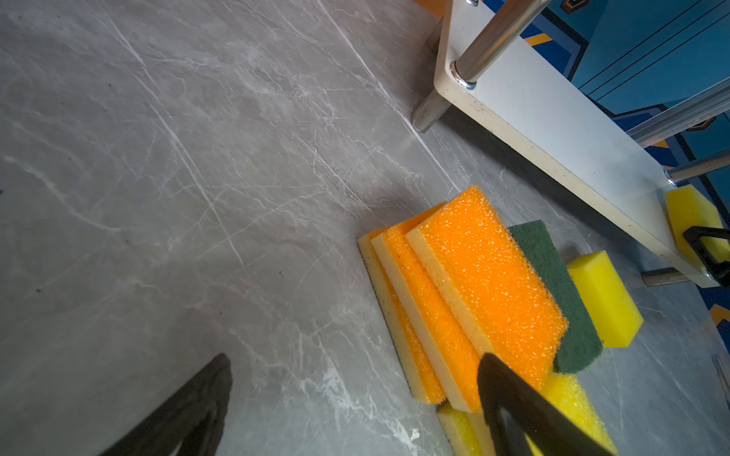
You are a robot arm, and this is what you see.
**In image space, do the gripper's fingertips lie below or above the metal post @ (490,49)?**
Below

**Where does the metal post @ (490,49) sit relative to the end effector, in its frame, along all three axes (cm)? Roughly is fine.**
right: 11 / up: 11 / forward: 18

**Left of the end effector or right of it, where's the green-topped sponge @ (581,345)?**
right

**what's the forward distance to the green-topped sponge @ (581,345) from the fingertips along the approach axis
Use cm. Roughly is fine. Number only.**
8

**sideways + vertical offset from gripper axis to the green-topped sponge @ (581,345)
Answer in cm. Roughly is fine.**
right: 18 / down: 8

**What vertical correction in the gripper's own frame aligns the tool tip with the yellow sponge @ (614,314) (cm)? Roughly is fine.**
down: 12

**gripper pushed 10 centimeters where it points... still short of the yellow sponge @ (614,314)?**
Yes

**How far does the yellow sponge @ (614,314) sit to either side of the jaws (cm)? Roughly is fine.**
right: 28

